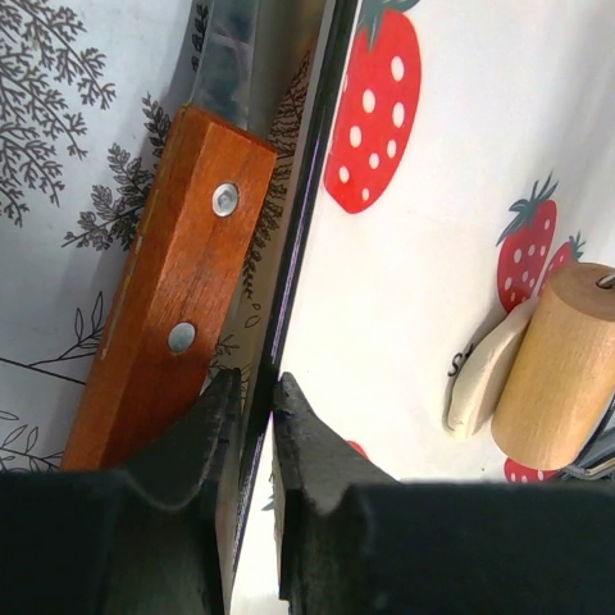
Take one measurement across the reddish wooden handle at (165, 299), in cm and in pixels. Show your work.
Actual size ≈ 2.4 cm
Endpoints: (119, 284), (223, 319)
Size in the image = √((223 - 119)² + (319 - 284)²) = 110 px
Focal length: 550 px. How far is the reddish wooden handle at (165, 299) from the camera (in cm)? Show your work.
Depth = focal length · actual size / size in the image = 550 · 2.4 / 110 = 12.0 cm
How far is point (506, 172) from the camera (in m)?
0.205
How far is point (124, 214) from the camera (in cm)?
11.5
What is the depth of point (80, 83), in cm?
9.9
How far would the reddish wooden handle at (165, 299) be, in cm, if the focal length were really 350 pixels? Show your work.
Depth = focal length · actual size / size in the image = 350 · 2.4 / 110 = 7.6 cm
